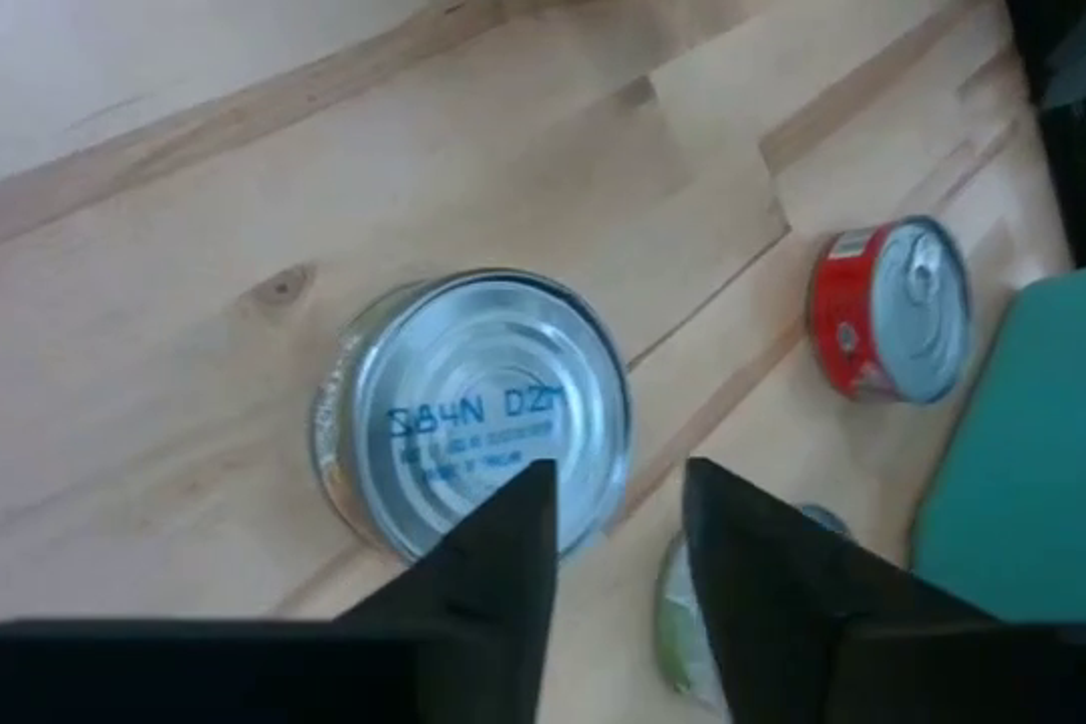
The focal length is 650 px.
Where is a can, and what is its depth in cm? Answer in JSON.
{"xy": [473, 389], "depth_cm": 16.5}
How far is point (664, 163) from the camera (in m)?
0.245
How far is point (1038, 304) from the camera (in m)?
0.388
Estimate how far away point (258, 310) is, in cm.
16.6
